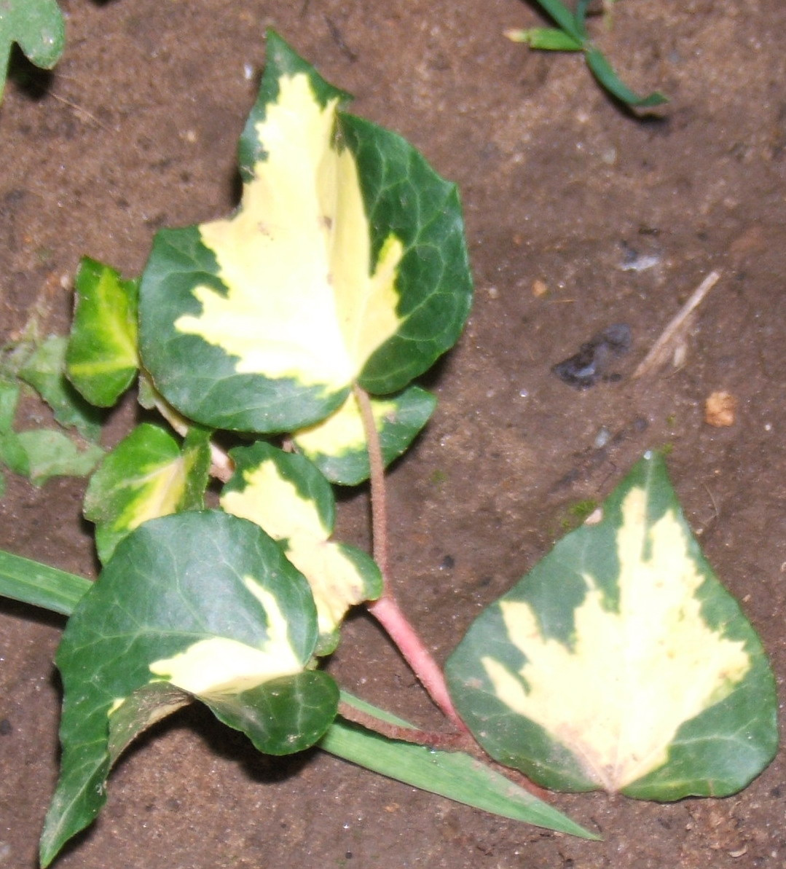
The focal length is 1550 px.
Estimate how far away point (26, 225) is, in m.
0.24
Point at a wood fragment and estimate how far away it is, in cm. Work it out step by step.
Location: (674, 328)
Endpoints: (640, 376), (715, 271)
Size in pixels = √((715 − 640)² + (376 − 271)²) = 129 px
Real size ≈ 2.0 cm
Depth = focal length × real size / size in pixels = 1550 × 2.0 / 129 = 24.0 cm
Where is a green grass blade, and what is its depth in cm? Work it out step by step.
Location: (440, 773)
Endpoints: (331, 728), (596, 838)
Size in pixels = √((596 − 331)² + (838 − 728)²) = 287 px
Real size ≈ 4.2 cm
Depth = focal length × real size / size in pixels = 1550 × 4.2 / 287 = 22.7 cm
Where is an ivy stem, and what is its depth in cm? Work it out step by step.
Location: (389, 598)
Endpoints: (355, 387), (462, 730)
Size in pixels = √((462 − 355)² + (730 − 387)²) = 359 px
Real size ≈ 5.2 cm
Depth = focal length × real size / size in pixels = 1550 × 5.2 / 359 = 22.5 cm
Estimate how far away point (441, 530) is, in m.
0.24
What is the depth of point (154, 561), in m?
0.20
